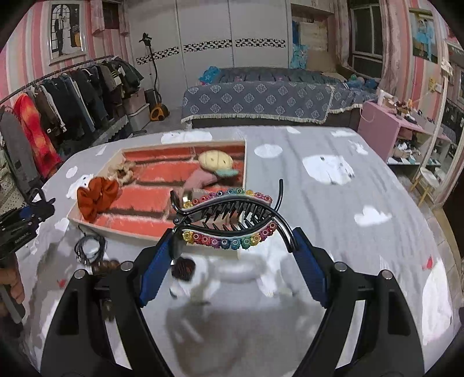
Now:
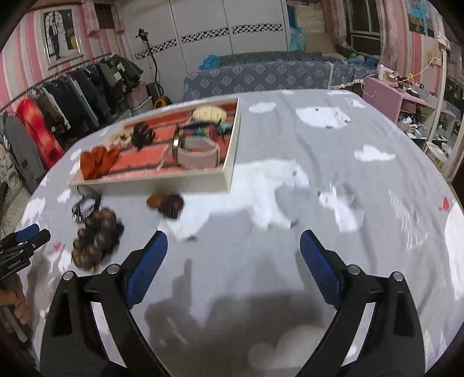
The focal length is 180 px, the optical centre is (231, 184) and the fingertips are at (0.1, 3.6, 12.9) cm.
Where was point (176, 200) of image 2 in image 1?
[188, 265]
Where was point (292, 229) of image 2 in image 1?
[294, 297]
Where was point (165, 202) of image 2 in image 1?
[177, 267]
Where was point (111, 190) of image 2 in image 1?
[116, 238]
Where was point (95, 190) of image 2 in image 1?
[98, 232]
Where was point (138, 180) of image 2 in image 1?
[147, 239]
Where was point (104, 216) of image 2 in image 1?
[111, 266]
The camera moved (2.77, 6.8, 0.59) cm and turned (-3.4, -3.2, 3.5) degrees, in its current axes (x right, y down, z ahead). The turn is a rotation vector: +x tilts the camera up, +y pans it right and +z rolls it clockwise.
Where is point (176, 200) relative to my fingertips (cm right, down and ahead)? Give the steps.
Match in image 1: (188, 265)
Lens distortion: too large to triangulate
Depth by eye ≈ 19.5 cm
Right of the camera ≈ -6.2 cm
Down from the camera ≈ 1.8 cm
From the fingertips = (right, down, depth) − fingertips = (-6.2, 1.8, 19.5) − (0.1, 3.6, 12.9) = (-6.3, -1.8, 6.6) cm
Between the fingers? no
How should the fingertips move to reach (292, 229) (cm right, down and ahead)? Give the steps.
Match in image 1: (294, 297)
Lens distortion: too large to triangulate
Depth by eye ≈ 15.5 cm
Right of the camera ≈ 5.6 cm
Down from the camera ≈ 4.1 cm
From the fingertips = (right, down, depth) − fingertips = (5.6, 4.1, 15.5) − (0.1, 3.6, 12.9) = (5.5, 0.5, 2.6) cm
Between the fingers? no
